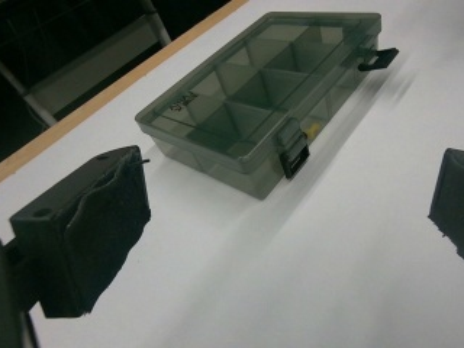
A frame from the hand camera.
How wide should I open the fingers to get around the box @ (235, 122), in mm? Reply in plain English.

In reality, the box @ (235, 122) is 210 mm wide.

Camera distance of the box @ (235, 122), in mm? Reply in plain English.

The z-distance from the camera to the box @ (235, 122) is 258 mm.

